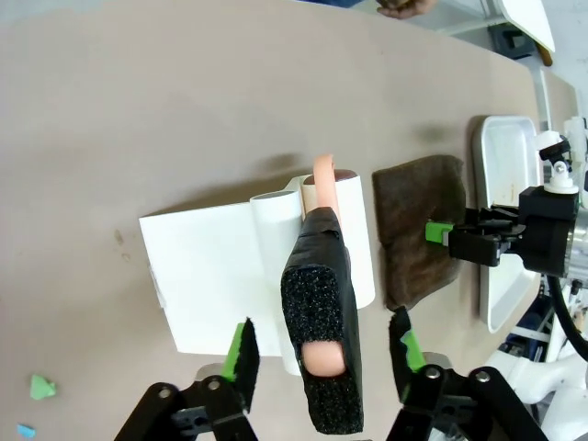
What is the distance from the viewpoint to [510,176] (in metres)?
0.525

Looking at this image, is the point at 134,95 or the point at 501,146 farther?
the point at 501,146

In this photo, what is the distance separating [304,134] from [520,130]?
0.541 meters

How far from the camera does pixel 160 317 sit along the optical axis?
219 mm

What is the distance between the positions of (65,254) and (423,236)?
33.8cm

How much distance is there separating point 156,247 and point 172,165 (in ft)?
0.185

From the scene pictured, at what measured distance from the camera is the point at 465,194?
39.7cm

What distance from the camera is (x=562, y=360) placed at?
2.004 ft

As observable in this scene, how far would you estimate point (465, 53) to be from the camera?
16.50 inches

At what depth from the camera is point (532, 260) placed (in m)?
0.279

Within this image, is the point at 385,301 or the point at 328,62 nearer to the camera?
the point at 328,62

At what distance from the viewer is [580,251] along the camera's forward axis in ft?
0.754

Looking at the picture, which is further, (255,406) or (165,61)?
(255,406)

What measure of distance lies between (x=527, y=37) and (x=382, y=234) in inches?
126.66

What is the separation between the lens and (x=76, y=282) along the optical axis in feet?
0.608

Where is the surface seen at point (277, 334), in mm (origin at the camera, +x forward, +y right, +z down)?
(195, -10, 66)

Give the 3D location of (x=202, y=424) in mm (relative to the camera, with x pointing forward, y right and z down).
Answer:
(87, -28, 61)
